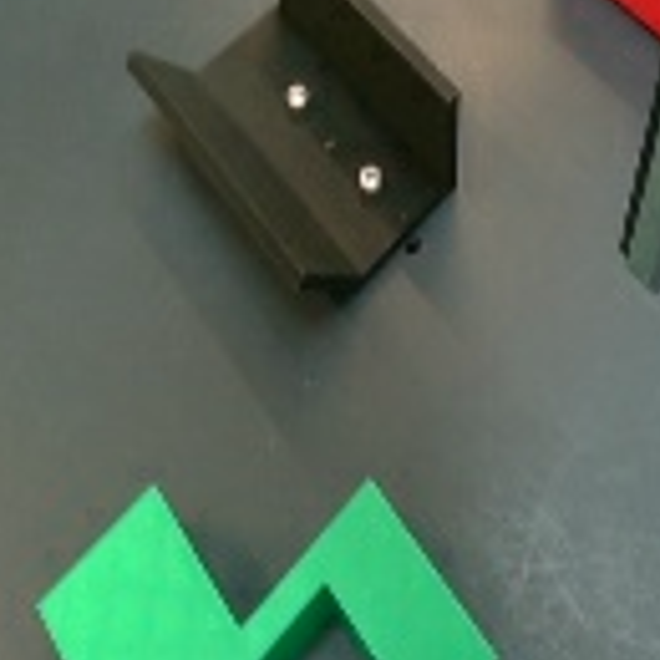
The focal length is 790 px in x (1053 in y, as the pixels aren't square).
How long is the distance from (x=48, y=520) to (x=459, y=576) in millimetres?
155

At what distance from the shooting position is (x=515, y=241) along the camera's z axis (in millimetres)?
339

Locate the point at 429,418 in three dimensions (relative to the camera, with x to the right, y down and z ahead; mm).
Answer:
(40, 26, 315)

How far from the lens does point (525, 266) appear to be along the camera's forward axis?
0.33 metres

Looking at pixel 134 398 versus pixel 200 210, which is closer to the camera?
pixel 134 398

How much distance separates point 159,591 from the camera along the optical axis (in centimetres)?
27.4

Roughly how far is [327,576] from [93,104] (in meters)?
0.22

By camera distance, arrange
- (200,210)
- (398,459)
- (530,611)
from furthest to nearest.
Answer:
(200,210)
(398,459)
(530,611)

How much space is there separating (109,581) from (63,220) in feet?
0.47

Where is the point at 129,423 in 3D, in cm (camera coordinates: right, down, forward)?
(-7.8, 2.7, 33.1)

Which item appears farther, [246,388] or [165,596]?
[246,388]

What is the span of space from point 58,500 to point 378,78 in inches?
7.13

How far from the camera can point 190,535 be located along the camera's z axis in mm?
311

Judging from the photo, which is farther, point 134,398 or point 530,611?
point 134,398

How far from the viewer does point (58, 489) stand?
32.5 cm

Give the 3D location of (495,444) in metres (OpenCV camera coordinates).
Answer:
(0.065, 0.033, 0.307)

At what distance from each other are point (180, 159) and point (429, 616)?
0.658ft

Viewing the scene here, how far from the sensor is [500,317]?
1.071 feet

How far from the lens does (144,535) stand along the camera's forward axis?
11.07 inches

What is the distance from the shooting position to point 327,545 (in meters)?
0.27

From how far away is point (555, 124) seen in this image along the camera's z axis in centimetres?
35.8

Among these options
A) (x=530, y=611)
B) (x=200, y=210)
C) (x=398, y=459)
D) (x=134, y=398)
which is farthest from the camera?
(x=200, y=210)

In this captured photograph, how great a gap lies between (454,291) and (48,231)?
0.18m
